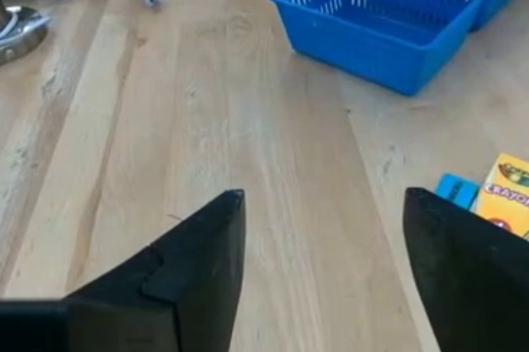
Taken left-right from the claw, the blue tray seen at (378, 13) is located 88 mm to the right.
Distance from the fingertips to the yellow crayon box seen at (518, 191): 217 mm.
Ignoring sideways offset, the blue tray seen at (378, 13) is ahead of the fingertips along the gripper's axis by 378 mm.
